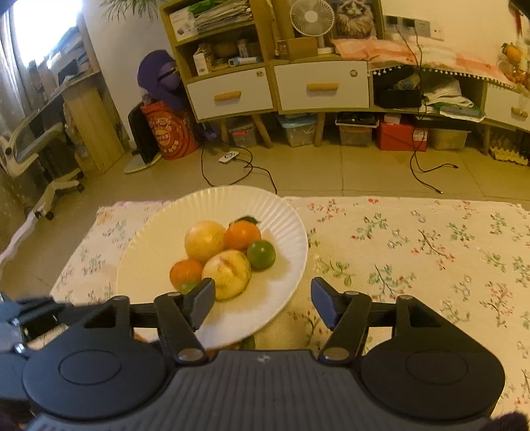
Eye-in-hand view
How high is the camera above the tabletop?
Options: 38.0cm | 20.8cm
20.8cm
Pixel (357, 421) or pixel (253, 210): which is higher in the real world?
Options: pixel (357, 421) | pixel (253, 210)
pixel (357, 421)
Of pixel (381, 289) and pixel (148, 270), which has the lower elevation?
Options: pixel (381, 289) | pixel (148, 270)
pixel (381, 289)
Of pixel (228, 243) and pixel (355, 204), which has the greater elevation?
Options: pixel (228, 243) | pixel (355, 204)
pixel (228, 243)
